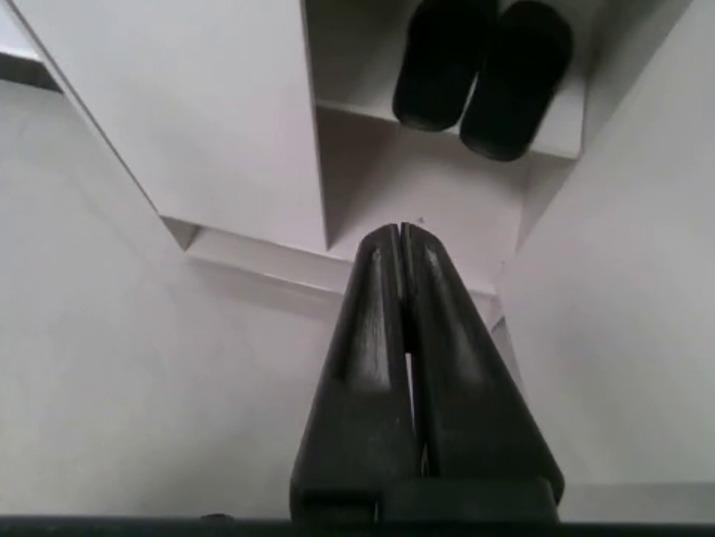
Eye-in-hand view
For this photo, is the spot at pixel (581, 121) or the spot at pixel (268, 491) closer to the camera?
A. the spot at pixel (581, 121) B. the spot at pixel (268, 491)
Answer: A. the spot at pixel (581, 121)
In this picture, how far from the camera is the bottom shelf at (405, 187)?
A. 3587 millimetres B. 1666 millimetres C. 774 millimetres
Answer: C. 774 millimetres
How far off is the bottom shelf at (405, 187) from the spot at pixel (282, 357)?
A. 573 millimetres B. 352 millimetres
Answer: B. 352 millimetres
What is the Euclidean distance between the spot at pixel (209, 354) and the spot at pixel (176, 379)?
A. 40 millimetres B. 122 millimetres C. 70 millimetres D. 213 millimetres
Answer: C. 70 millimetres
Distance, the spot at pixel (212, 364) to the spot at pixel (268, 491)?
A. 388 millimetres B. 229 millimetres C. 80 millimetres D. 136 millimetres
Answer: B. 229 millimetres
